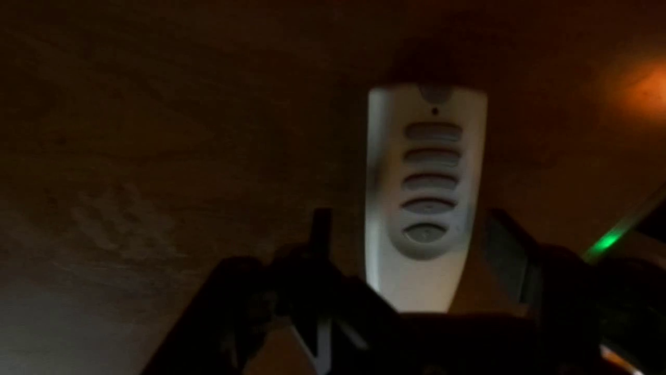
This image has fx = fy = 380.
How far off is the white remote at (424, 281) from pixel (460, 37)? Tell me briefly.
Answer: Around 11.6 centimetres.
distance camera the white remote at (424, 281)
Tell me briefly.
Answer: Roughly 18.6 centimetres from the viewpoint.
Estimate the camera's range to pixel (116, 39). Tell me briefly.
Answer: 16.2 centimetres, roughly.
